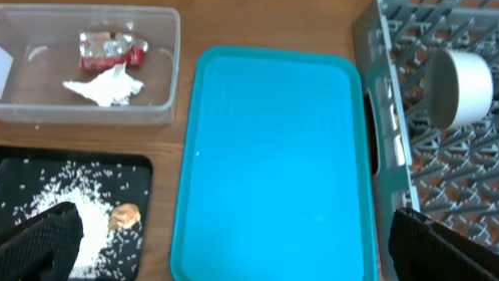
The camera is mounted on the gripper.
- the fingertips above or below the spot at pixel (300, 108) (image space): below
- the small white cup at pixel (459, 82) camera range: 0.410 metres
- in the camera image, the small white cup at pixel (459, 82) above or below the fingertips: above
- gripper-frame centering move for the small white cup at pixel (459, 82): 0.283 metres right and 0.084 metres down
